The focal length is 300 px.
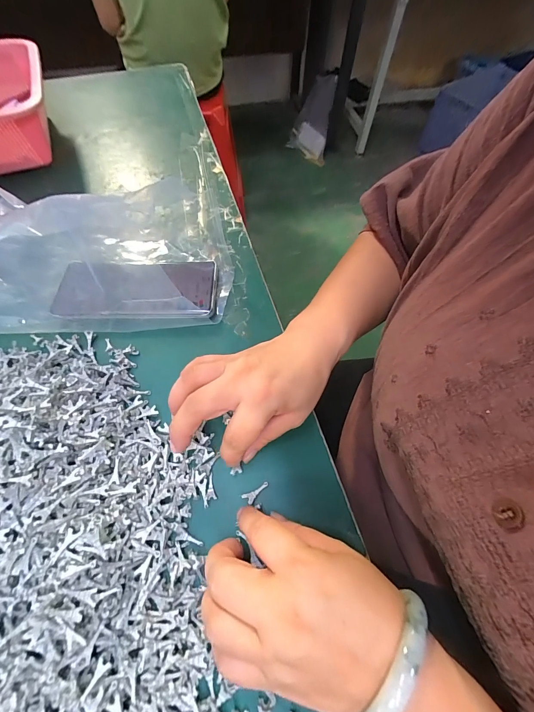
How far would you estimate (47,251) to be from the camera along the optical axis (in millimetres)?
335

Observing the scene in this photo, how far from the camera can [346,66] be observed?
161.5 centimetres

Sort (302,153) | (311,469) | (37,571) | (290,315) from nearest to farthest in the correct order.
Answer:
(37,571)
(311,469)
(290,315)
(302,153)

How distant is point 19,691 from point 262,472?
18.2 centimetres

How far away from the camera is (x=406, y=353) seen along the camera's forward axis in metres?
0.20

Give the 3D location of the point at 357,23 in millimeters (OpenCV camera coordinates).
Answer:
(481, -1756, 1603)

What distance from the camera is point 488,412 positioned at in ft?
0.52

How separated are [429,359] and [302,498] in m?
0.14

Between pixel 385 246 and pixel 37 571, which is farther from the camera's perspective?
pixel 385 246

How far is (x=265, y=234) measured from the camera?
4.569 ft

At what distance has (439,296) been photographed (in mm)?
193

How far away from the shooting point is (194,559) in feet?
0.70

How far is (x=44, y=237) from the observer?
32.6 centimetres

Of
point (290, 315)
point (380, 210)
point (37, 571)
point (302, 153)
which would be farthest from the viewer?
point (302, 153)

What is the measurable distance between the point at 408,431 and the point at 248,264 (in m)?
0.25

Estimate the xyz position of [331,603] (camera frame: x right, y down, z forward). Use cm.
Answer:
(3.2, 12.2, 15.0)

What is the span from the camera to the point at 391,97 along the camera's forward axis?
1.84 m

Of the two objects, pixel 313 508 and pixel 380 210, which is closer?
pixel 313 508

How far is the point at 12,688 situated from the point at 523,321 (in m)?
0.34

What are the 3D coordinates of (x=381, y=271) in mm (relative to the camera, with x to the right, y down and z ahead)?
(113, -83, 298)

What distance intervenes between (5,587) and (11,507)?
1.79 inches

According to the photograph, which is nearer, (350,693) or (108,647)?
(350,693)

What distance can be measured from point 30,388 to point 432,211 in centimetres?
35.6
